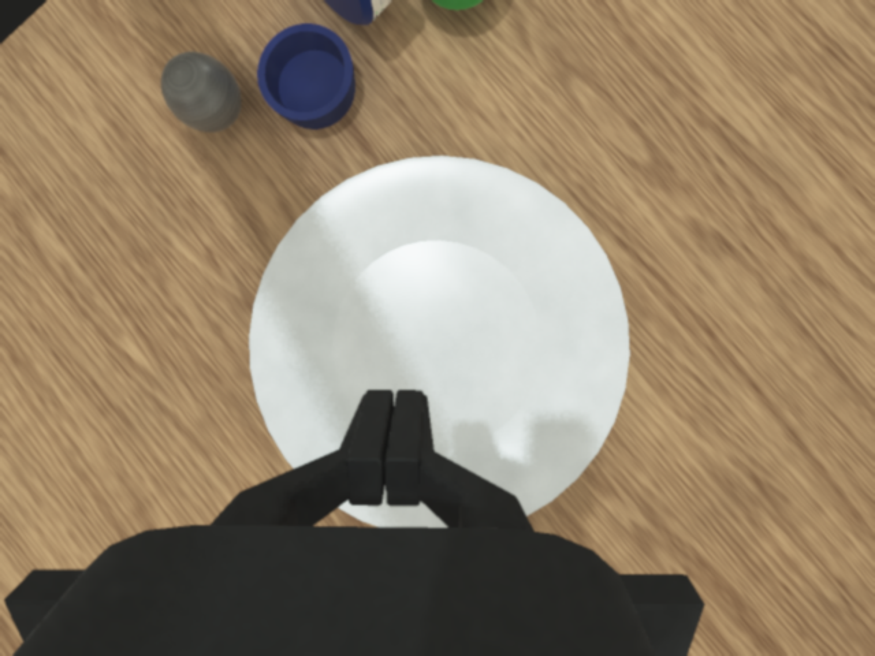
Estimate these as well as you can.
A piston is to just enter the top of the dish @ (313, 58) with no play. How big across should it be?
~0.049 meters

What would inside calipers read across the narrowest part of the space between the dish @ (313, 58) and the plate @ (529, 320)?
~0.040 meters

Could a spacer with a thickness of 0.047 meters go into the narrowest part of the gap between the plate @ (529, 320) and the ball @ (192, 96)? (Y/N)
Y

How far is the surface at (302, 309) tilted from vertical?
~78 deg

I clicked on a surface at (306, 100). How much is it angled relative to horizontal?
~0 deg

